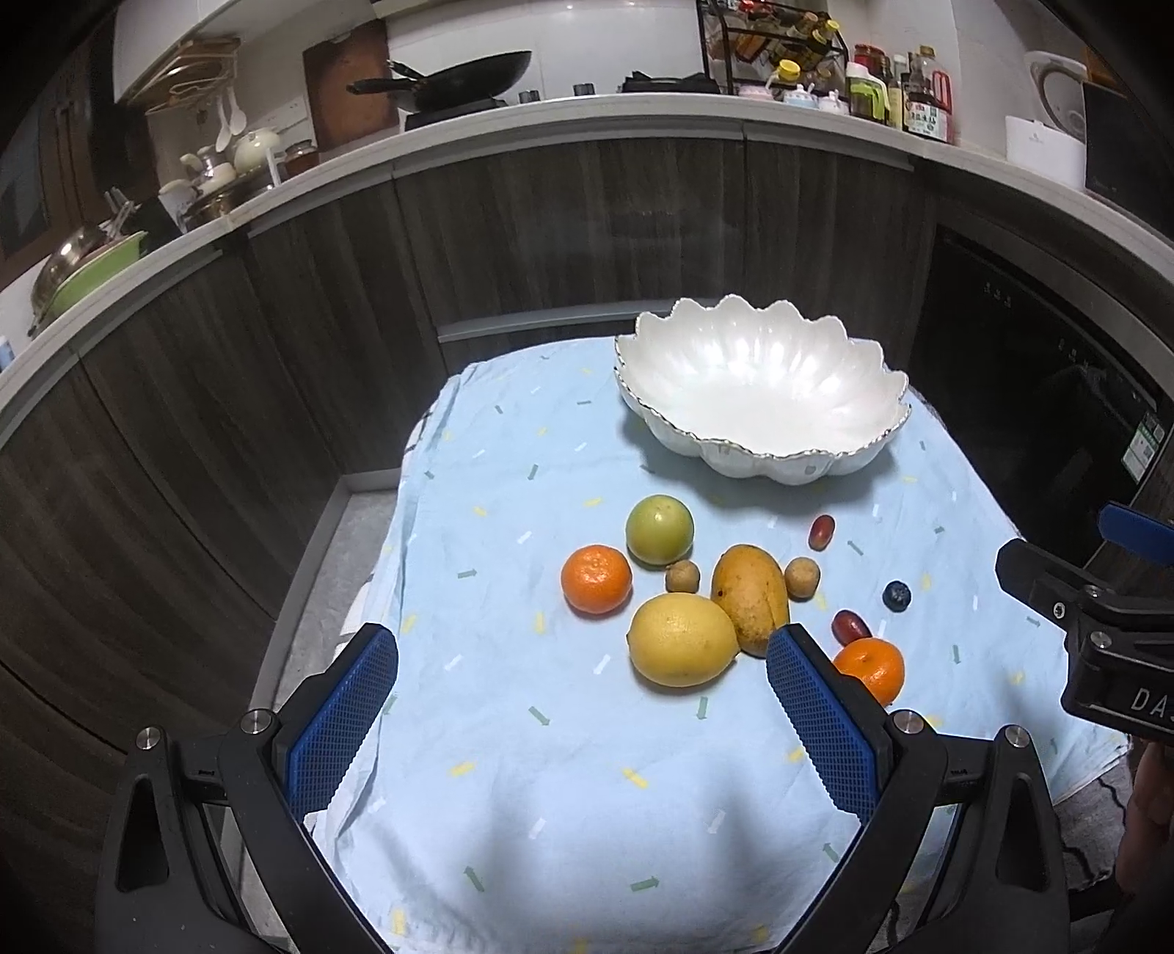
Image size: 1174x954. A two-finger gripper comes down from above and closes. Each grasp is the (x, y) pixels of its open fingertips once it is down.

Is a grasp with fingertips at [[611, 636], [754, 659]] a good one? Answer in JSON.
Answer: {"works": true}

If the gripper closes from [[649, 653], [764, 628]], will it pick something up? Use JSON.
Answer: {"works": false, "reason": "finger_hits_object"}

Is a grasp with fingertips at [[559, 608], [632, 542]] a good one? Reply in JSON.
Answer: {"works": false, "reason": "blocked"}

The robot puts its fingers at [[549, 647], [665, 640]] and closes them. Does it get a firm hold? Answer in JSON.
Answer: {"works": false, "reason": "misses"}

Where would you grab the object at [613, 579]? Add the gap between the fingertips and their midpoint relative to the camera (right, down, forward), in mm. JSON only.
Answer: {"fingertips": [[547, 595], [646, 580]], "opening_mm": 66, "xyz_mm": [11, 59, 292]}

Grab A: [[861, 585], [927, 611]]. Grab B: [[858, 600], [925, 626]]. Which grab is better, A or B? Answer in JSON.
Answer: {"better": "A", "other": "slips"}

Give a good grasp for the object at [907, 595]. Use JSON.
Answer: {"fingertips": [[888, 619], [902, 578]]}

